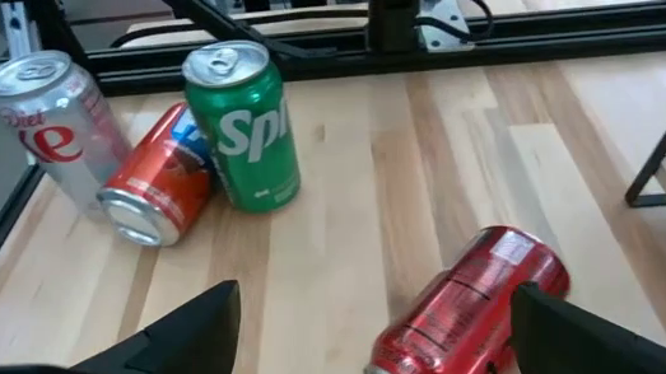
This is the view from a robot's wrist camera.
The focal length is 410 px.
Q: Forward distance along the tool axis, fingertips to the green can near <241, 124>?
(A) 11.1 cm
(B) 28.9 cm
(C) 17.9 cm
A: (C)
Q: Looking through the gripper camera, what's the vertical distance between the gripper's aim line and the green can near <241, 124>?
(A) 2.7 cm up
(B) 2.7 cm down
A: (A)
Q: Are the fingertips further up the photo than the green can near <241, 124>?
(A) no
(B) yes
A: (A)
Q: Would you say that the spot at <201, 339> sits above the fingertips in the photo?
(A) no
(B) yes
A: (A)
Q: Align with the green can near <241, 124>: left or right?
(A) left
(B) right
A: (A)
